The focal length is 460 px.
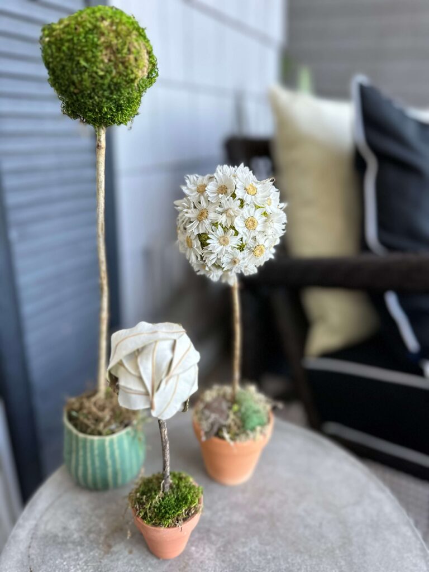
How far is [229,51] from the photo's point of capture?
1.74 metres

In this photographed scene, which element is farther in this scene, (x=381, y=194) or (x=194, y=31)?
(x=194, y=31)

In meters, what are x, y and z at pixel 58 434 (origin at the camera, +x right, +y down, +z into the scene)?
(-0.39, 0.38, 1.16)

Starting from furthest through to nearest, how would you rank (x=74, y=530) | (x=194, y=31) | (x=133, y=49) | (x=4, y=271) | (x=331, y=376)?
(x=194, y=31) > (x=331, y=376) > (x=4, y=271) > (x=74, y=530) > (x=133, y=49)

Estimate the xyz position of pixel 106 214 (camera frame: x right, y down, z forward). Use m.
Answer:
(-0.27, -0.18, 1.16)

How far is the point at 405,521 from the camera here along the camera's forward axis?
66cm

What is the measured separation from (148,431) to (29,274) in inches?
16.6

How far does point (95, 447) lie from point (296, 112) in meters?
0.93

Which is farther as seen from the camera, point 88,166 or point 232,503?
point 88,166

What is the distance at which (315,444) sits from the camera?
0.83 meters

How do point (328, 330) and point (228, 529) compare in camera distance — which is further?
point (328, 330)

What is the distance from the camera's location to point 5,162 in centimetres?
89

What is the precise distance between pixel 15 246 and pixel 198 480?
0.58 metres

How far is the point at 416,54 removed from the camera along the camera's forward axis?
211 cm

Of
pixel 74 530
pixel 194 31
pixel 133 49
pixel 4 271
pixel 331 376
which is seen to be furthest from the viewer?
pixel 194 31

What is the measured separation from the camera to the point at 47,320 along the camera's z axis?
1.05 m

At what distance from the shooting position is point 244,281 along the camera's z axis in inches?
44.8

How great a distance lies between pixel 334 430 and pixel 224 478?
52 centimetres

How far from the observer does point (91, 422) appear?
69 cm

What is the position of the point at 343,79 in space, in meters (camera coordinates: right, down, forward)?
(0.62, -1.00, 2.22)

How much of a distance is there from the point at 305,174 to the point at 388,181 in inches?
8.5

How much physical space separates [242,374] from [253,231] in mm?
809

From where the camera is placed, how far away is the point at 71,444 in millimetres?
687
